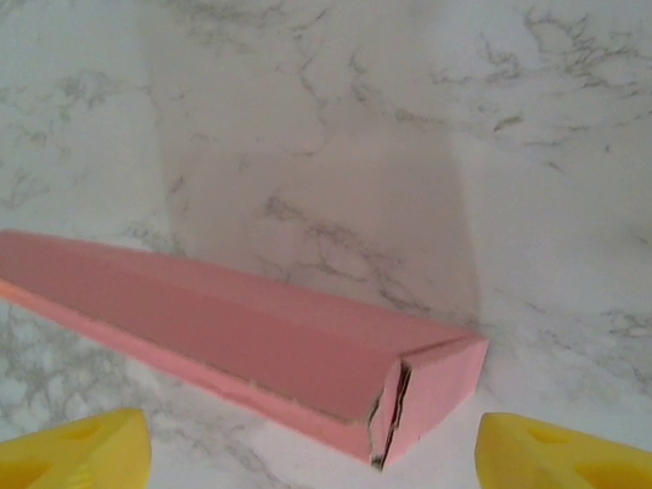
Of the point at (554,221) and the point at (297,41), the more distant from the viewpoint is the point at (297,41).
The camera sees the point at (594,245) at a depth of twenty-three centimetres.
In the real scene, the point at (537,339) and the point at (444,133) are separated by twelve centimetres, point to point.
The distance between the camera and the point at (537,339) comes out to twenty-three centimetres.
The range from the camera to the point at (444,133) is twenty-seven centimetres.
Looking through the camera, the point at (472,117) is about twenty-six centimetres away.
